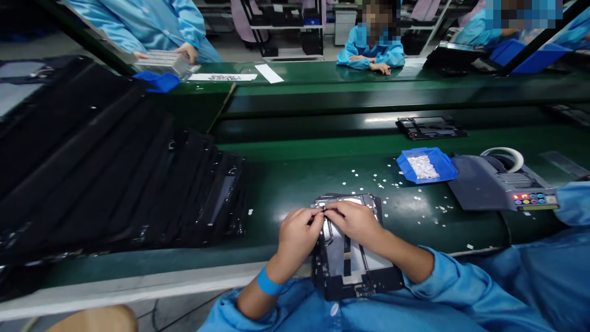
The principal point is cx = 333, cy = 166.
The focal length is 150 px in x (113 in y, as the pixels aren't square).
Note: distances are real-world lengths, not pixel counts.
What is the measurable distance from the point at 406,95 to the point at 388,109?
148 millimetres

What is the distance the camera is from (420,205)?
42.0 centimetres

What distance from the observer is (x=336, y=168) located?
482mm

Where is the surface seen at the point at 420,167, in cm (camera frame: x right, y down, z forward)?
(28.7, 0.4, 48.2)

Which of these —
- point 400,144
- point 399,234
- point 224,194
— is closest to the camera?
point 224,194

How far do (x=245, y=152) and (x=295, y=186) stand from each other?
0.685ft

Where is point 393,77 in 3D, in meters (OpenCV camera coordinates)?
(0.382, -0.740, 0.924)

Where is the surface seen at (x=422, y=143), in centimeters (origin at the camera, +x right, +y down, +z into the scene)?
(34.4, -11.5, 56.3)

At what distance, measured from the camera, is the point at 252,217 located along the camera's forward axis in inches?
15.19

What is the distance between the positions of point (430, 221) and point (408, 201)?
82 mm

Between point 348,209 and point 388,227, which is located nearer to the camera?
point 348,209

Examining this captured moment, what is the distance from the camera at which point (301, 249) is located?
26.2 cm

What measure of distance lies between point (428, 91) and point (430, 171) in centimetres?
92.7

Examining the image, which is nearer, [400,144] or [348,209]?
[348,209]

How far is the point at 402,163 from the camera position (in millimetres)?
472

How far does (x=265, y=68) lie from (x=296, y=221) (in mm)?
1141

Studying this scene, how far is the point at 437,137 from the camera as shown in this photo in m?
0.58

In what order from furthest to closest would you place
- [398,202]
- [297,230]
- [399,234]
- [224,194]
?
[398,202] > [399,234] > [224,194] > [297,230]

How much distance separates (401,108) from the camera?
1.01 meters

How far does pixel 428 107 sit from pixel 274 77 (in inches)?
42.34

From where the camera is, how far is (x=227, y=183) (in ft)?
1.06

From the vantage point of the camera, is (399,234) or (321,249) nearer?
(321,249)

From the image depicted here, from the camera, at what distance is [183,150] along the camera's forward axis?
0.831 ft
